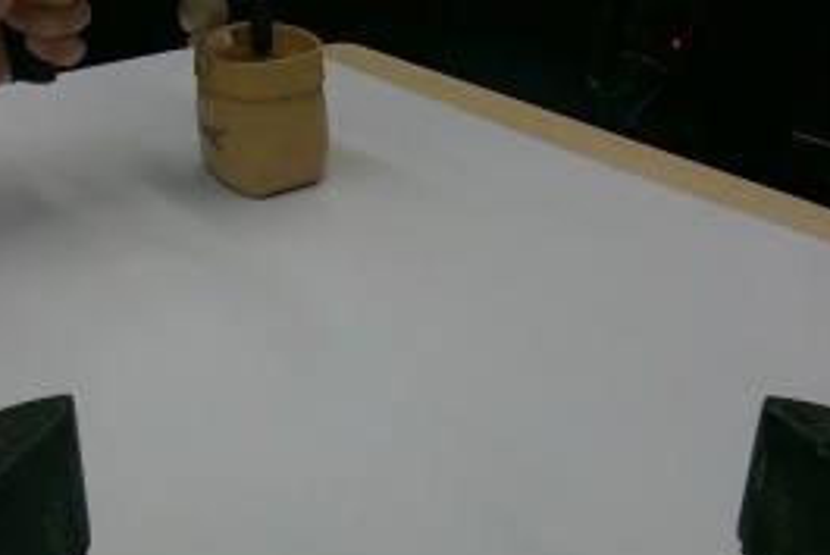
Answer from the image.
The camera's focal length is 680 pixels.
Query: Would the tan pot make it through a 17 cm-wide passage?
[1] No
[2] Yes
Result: [2]
